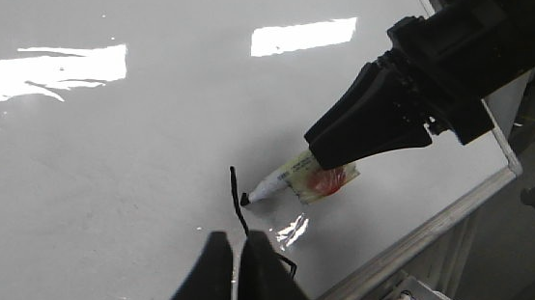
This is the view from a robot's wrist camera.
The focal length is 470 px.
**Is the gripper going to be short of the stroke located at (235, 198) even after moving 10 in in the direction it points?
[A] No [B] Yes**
A

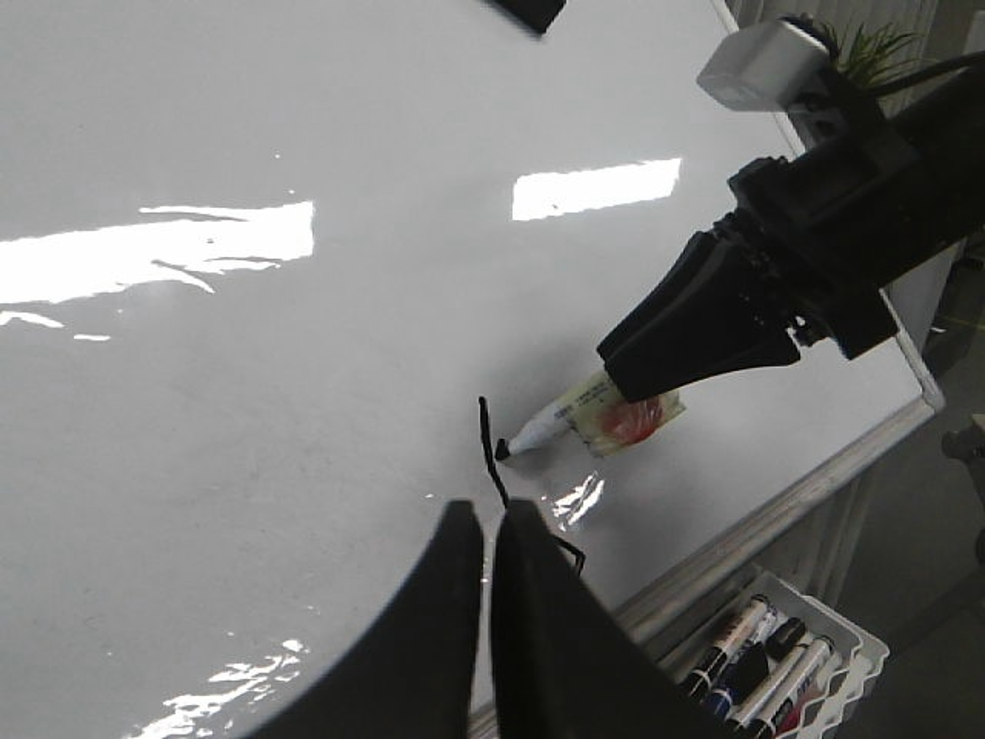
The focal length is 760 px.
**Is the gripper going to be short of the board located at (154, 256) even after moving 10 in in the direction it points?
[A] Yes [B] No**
B

